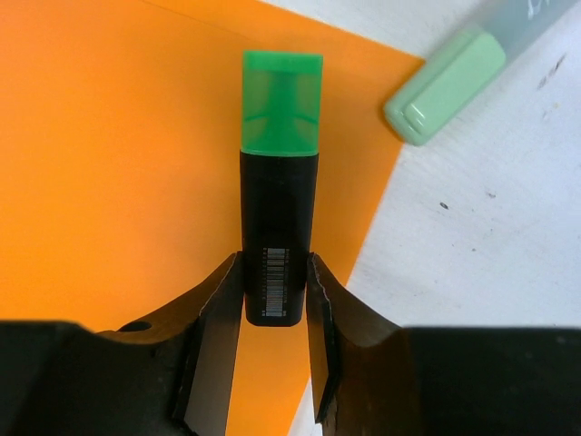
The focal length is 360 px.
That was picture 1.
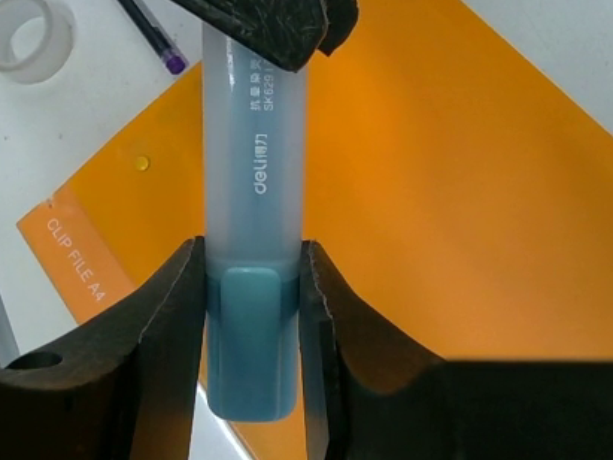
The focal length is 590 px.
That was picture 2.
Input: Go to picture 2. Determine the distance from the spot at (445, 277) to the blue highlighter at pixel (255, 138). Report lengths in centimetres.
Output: Approx. 15.9 cm
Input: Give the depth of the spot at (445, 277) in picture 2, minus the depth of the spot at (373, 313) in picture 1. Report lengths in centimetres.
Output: 18.0 cm
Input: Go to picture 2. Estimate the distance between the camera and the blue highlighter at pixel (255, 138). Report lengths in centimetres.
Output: Approx. 13.1 cm
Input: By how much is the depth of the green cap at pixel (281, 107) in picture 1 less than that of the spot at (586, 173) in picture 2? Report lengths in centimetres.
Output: 15.1 cm
